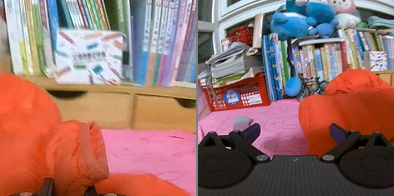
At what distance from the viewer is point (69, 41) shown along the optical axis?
399mm

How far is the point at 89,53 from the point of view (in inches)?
16.12

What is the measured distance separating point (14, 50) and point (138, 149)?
0.301 meters

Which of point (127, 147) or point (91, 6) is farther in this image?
point (91, 6)

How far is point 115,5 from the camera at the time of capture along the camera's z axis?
456mm

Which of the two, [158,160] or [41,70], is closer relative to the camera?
[158,160]

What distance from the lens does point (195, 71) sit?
482mm

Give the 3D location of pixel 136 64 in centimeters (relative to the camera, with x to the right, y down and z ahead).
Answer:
(7.3, -6.3, 45.5)

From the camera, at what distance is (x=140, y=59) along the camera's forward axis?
0.450m

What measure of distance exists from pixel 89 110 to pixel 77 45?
0.117m

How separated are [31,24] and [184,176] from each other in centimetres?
38.2

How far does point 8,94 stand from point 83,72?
0.135 meters

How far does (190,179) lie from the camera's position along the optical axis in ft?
1.064

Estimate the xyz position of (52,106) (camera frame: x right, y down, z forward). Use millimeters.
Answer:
(-63, 12, 338)

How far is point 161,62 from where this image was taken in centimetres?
44.7

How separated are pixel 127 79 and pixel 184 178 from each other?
21.3 cm

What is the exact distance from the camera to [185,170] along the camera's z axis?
345 millimetres

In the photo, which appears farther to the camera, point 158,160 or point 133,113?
point 133,113

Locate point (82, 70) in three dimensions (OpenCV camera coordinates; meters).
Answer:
(-0.027, -0.048, 0.415)

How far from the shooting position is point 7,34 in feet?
1.468

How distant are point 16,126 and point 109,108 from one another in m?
0.195
